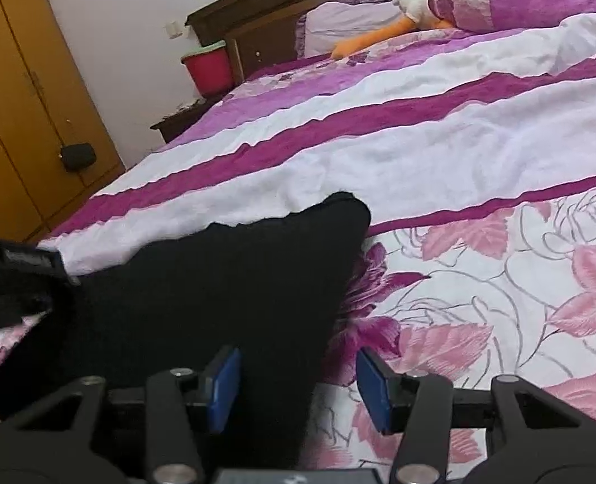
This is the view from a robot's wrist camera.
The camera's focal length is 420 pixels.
In this photo, of point column 30, row 86 and the bed located at column 514, row 147, the one closer to the camera is the bed located at column 514, row 147.
A string stretched from point column 396, row 128 to the red bucket located at column 210, row 66 would measure 177.1 cm.
The estimated distance from point column 30, row 86 to the bed located at column 514, row 147 is 255.6 cm.
Taking depth into account, point column 556, row 273 and point column 518, row 326 are 4.7 cm apart.
